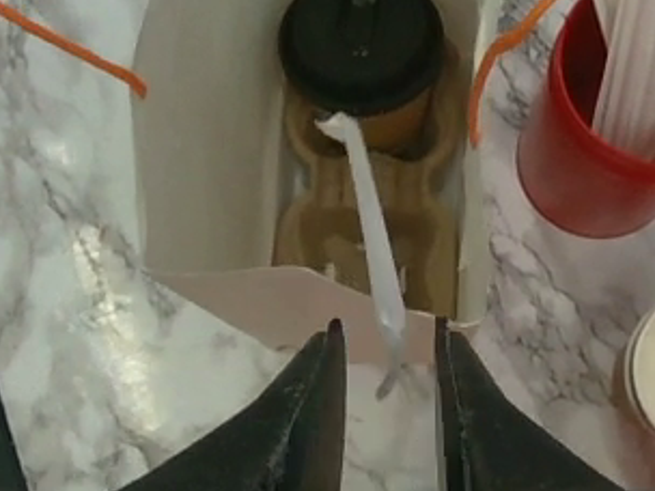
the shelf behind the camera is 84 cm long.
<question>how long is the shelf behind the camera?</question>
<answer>the shelf is 84 cm long.</answer>
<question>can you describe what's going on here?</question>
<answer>an open paper bag with orange handles sits on a marbled surface, with a black-lidded cup in a brown cardboard holder inside it. a thin white wrapped item is near the gripper's dark fingers, and a red container of straws is off to the right.</answer>
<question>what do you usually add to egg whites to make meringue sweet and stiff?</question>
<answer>sugar</answer>
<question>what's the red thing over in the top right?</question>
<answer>a red container holding straws</answer>
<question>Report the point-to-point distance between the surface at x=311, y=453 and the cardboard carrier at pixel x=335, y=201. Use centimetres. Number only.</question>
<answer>42.2</answer>
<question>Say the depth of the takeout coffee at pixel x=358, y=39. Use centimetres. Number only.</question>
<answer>44.3</answer>
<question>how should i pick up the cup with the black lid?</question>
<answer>hold it gently around the sides and keep it upright so nothing spills.</answer>
